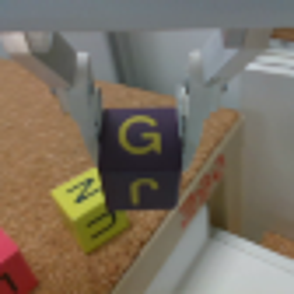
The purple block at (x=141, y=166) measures 41 mm across.
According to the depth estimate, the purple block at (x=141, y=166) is 185 mm from the camera.
